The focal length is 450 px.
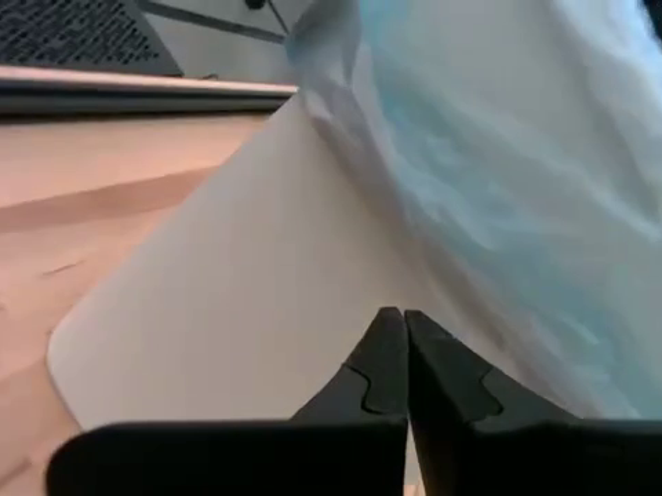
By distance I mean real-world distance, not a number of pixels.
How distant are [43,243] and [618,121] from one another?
305 mm

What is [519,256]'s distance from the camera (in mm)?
127

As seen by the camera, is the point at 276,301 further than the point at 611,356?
Yes

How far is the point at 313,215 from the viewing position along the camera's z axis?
16.4 centimetres

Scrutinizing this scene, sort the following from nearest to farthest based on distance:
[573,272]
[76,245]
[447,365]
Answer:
[447,365], [573,272], [76,245]

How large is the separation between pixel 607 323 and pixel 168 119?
15.71 inches

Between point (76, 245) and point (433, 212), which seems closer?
point (433, 212)

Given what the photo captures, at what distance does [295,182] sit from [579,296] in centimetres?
10.2

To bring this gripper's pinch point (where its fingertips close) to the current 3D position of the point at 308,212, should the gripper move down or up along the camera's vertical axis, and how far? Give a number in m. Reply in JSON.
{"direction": "up", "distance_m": 0.033}

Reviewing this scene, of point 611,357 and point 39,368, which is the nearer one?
point 611,357

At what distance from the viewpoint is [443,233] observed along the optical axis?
0.131 metres

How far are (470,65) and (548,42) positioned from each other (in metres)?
0.022

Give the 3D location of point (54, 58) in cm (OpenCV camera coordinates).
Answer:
(-35.4, -24.4, 60.2)

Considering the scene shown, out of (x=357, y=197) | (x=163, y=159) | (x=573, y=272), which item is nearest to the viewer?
(x=573, y=272)

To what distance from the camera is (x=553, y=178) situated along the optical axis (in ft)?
0.408

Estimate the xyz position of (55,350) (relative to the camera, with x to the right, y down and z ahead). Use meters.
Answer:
(-0.147, 0.055, 0.250)

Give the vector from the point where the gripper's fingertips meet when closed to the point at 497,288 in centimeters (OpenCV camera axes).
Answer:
(3.0, -0.8, 2.0)

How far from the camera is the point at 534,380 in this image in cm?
12.9

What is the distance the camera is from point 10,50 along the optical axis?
0.557 meters

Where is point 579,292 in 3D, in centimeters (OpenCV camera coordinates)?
(7.2, 1.3, 12.4)

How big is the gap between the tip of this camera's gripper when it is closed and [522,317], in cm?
4.1

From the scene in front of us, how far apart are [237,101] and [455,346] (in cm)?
46.6

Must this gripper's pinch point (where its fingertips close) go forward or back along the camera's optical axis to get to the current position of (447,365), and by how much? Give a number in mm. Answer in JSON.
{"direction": "back", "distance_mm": 36}

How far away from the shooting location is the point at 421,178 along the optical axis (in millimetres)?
134

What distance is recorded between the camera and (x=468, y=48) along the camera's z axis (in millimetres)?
129

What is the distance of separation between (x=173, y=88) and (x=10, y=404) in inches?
11.55

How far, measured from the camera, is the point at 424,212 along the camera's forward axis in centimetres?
13.3
